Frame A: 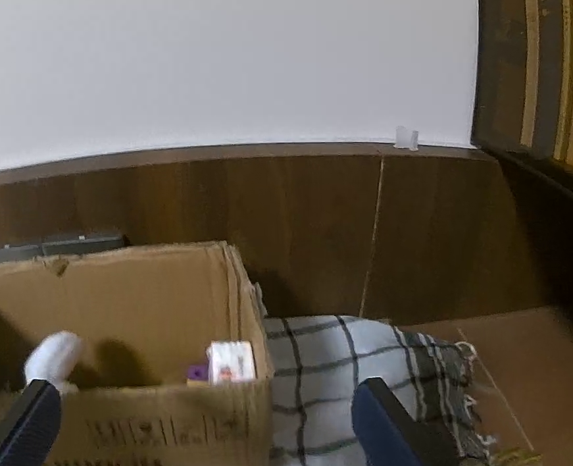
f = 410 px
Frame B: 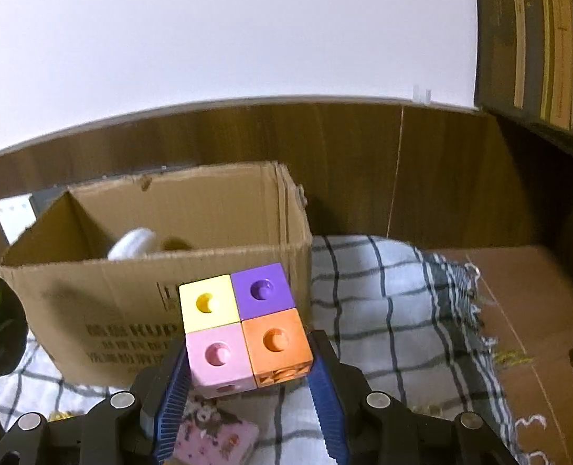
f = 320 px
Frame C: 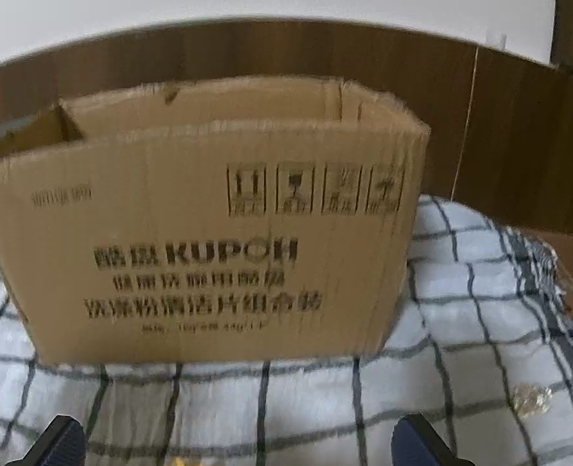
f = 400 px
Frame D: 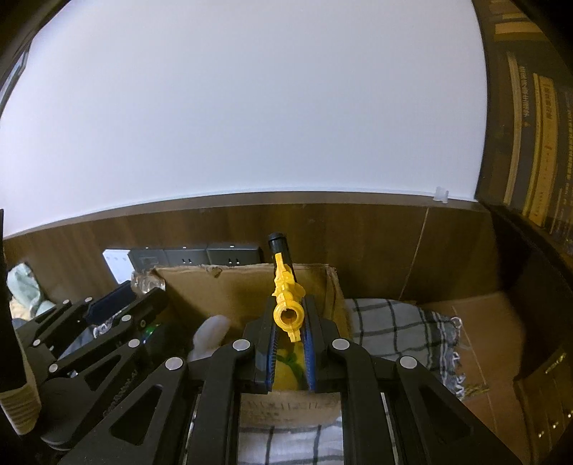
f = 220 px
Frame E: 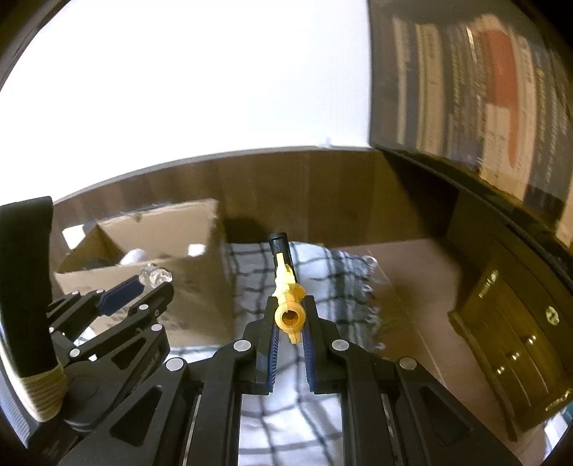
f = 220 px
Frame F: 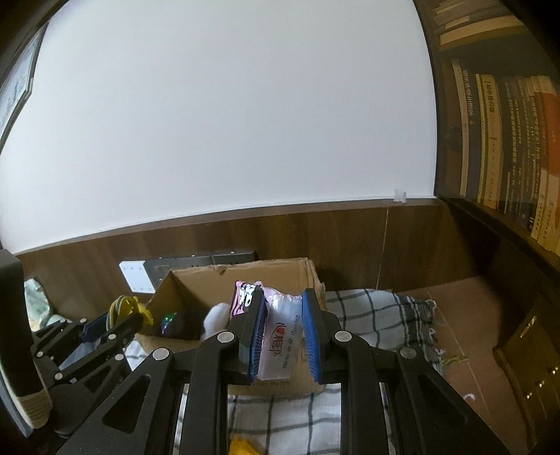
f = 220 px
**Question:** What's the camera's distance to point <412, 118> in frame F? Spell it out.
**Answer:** twelve inches

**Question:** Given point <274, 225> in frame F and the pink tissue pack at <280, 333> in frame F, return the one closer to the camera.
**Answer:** the pink tissue pack at <280, 333> in frame F

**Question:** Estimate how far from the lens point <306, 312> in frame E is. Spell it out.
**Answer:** four inches

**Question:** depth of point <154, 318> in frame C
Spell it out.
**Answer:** eight inches

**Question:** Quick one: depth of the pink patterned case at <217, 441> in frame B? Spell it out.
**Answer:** eight inches

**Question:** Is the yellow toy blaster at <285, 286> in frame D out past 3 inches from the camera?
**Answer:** yes

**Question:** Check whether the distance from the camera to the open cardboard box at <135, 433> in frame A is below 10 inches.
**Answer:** yes

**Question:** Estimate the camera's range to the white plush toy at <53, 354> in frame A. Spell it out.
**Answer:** nine inches

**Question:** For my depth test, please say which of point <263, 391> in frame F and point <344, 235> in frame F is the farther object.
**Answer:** point <344, 235> in frame F

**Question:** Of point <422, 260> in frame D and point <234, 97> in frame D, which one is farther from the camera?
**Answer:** point <422, 260> in frame D

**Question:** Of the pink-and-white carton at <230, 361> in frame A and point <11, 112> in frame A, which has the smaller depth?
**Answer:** the pink-and-white carton at <230, 361> in frame A

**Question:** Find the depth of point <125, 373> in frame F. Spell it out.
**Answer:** four inches

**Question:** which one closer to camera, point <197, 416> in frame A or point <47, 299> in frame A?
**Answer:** point <197, 416> in frame A

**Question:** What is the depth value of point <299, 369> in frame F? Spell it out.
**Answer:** eight inches

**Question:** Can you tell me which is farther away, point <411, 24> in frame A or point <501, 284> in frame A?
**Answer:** point <501, 284> in frame A

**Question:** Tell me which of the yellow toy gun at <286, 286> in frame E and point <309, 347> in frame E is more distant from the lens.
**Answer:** the yellow toy gun at <286, 286> in frame E

